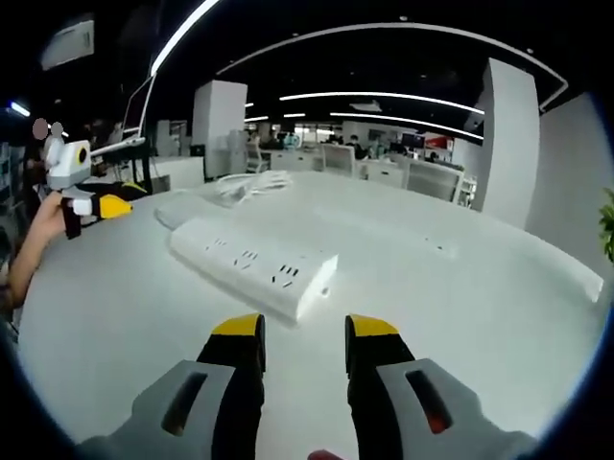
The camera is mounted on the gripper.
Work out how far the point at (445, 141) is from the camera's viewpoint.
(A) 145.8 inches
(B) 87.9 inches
A
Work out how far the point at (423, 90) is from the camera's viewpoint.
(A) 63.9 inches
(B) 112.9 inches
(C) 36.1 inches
B
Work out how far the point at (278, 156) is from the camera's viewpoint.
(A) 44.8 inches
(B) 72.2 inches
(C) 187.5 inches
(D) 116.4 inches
D
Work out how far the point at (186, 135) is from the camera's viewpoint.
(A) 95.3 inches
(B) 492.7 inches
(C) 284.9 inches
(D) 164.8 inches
D
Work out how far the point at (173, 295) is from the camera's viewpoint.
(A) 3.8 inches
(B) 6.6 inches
B
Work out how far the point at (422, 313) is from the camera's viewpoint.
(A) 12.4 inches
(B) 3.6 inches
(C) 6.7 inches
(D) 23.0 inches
C
